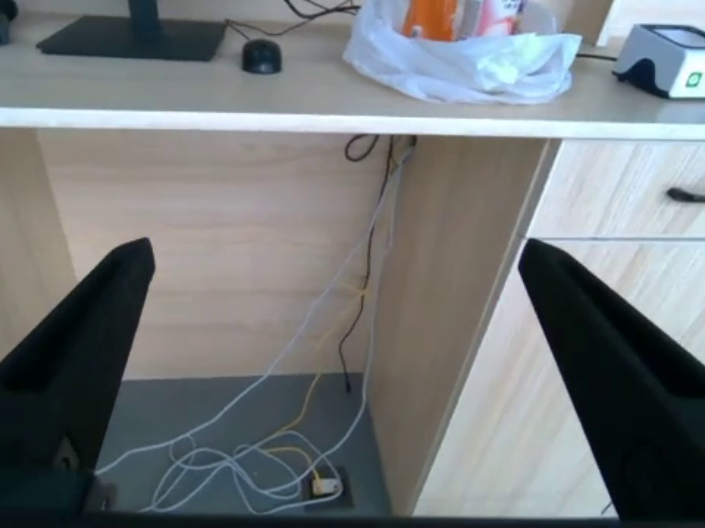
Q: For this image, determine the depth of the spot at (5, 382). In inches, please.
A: around 3.0 in
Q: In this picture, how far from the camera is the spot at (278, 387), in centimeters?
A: around 127.7 cm
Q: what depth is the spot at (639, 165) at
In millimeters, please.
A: around 567 mm
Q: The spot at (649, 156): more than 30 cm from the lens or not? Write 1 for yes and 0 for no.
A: 1
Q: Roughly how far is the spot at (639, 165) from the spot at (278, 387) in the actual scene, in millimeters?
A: around 984 mm
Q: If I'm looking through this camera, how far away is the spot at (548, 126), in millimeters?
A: around 508 mm
